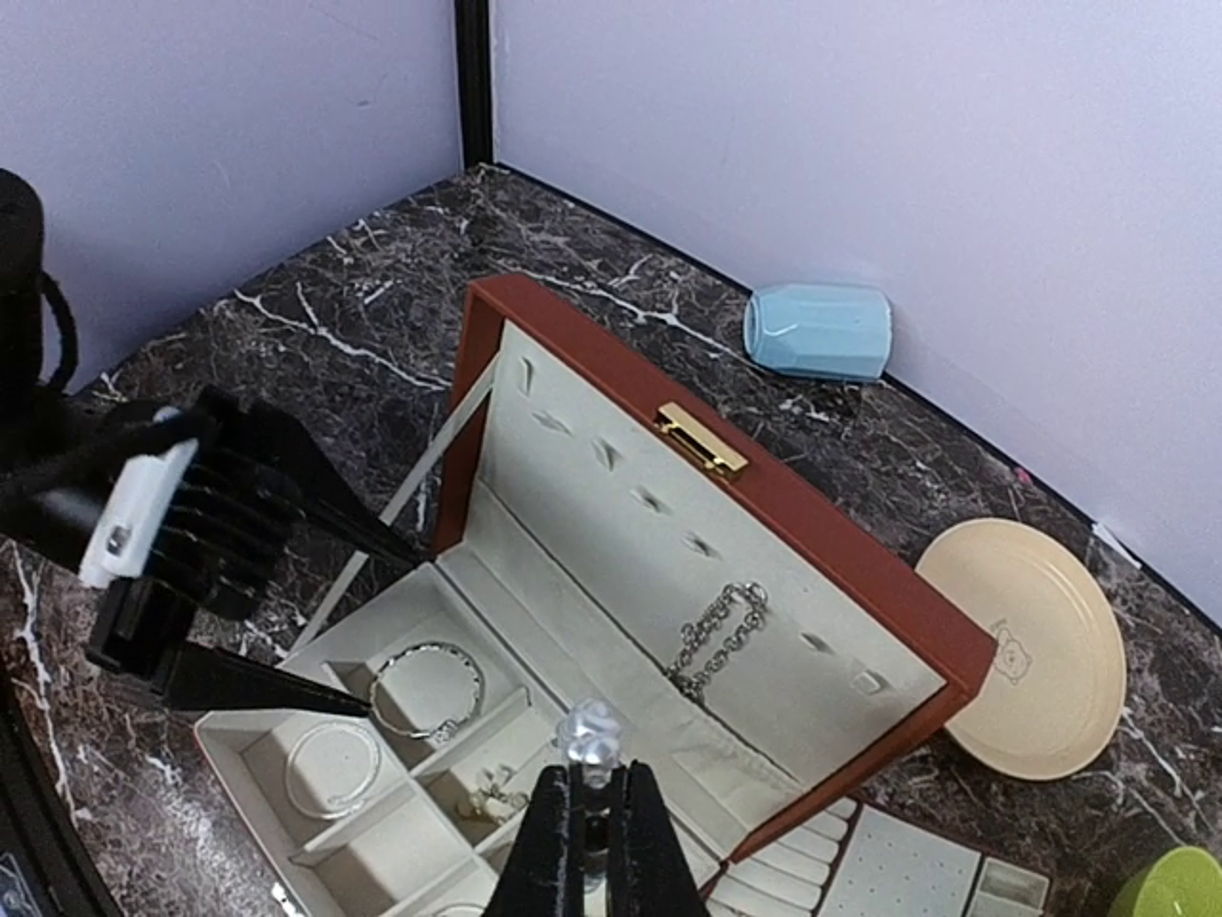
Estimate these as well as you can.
Operator: From this photo, how wide is the blue cup at [818, 331] in centimeters? Digits only.
Robot: 7.9
Operator: between the blue cup at [818, 331] and the cream plate at [1022, 650] which is further from camera
Robot: blue cup
